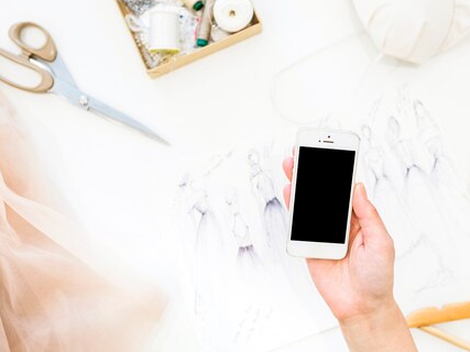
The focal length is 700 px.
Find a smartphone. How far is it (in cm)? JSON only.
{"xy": [323, 194], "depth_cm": 67.8}
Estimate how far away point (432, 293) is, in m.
0.732
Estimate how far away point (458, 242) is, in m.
0.738
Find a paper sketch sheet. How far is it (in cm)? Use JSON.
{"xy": [257, 231], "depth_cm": 73.5}
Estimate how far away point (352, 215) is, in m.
0.693
